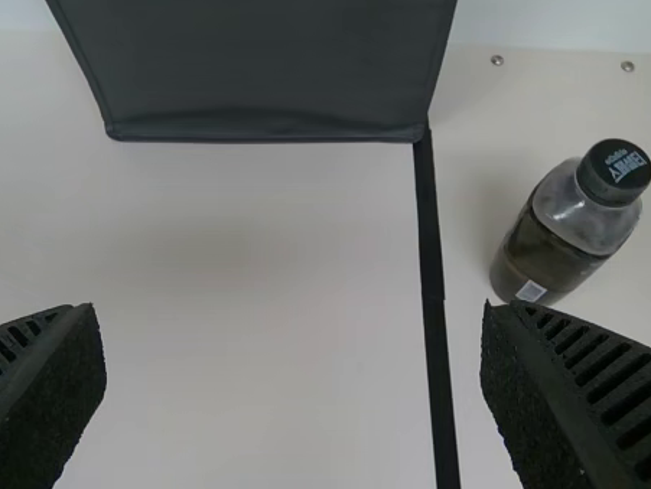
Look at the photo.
1. which is deeper point (x=188, y=214) or point (x=452, y=75)
Between point (x=188, y=214) and point (x=452, y=75), the one lying at greater depth is point (x=452, y=75).
2. Give me the range from the camera to point (x=534, y=351). Give it in inches.
From the lens, point (x=534, y=351) is about 3.7 inches away.
3. How far from the camera would you say point (x=560, y=362) is in inches?
Point (x=560, y=362) is at a depth of 3.6 inches.
4. Tell me how far into the scene point (x=403, y=228) sits, measured from the camera. Give it in inches.
Seen from the camera, point (x=403, y=228) lies at a depth of 19.6 inches.
5. Tell me the distance from the camera to point (x=393, y=31). Give it in inches.
The camera is separated from point (x=393, y=31) by 17.0 inches.
